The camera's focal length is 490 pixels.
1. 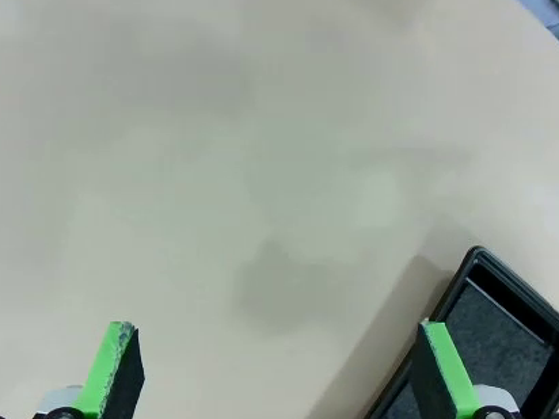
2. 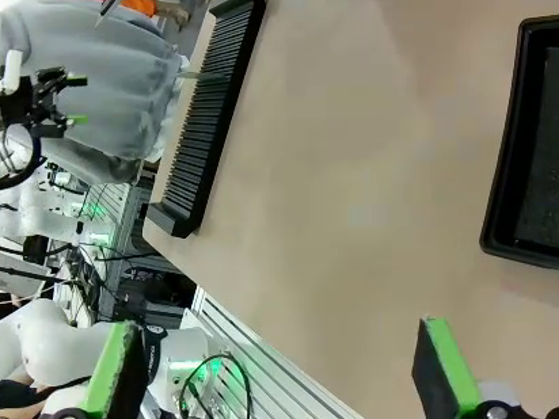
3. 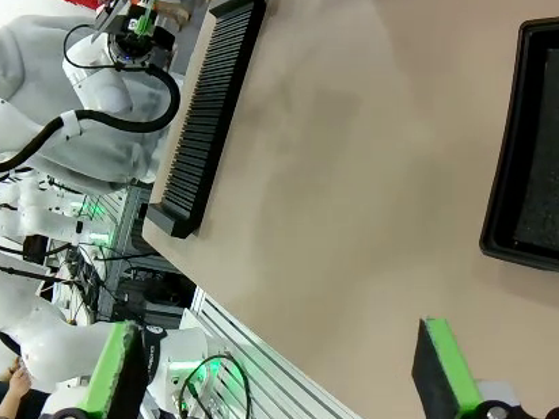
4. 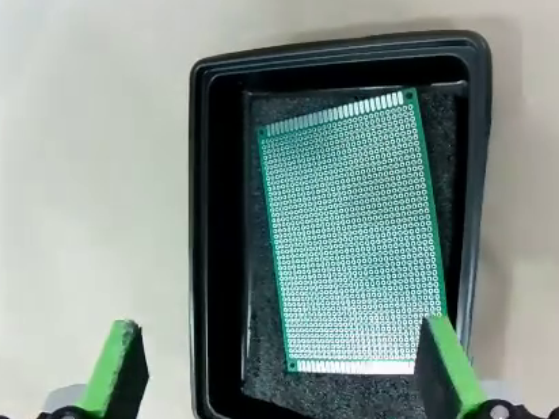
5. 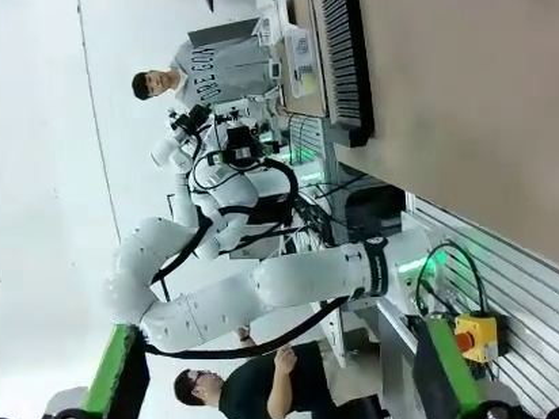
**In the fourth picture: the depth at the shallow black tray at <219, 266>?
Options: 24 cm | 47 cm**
24 cm

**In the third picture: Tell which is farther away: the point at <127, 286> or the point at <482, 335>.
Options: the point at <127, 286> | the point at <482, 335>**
the point at <127, 286>

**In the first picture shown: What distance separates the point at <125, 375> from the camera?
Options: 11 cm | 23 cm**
11 cm

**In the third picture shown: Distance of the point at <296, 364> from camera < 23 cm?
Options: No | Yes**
No

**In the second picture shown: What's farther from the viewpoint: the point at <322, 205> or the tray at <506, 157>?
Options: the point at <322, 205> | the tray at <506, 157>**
the point at <322, 205>

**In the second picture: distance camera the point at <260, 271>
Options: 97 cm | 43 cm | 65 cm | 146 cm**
65 cm

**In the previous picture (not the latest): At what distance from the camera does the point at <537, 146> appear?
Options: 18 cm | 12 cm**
18 cm

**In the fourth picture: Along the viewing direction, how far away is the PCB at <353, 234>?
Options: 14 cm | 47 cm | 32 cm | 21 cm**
21 cm

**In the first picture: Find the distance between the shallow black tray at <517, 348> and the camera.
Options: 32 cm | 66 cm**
32 cm

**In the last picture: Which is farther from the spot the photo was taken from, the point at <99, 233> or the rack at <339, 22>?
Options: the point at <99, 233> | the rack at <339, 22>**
the point at <99, 233>

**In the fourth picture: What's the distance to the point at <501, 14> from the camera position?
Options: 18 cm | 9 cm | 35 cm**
18 cm

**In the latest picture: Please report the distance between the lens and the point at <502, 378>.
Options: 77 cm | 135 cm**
77 cm

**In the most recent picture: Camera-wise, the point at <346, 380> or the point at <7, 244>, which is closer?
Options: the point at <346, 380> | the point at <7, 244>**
the point at <346, 380>

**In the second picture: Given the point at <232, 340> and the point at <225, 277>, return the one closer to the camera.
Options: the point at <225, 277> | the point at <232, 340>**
the point at <225, 277>

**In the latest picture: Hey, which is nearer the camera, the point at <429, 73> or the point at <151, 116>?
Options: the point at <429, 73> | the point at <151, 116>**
the point at <429, 73>

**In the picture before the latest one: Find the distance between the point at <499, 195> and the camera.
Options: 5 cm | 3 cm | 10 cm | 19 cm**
19 cm

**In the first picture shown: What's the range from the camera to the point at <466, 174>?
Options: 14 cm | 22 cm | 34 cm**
34 cm

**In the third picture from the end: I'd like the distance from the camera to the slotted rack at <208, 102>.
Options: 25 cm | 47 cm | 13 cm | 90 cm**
90 cm

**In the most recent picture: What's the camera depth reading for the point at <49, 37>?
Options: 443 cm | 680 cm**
443 cm

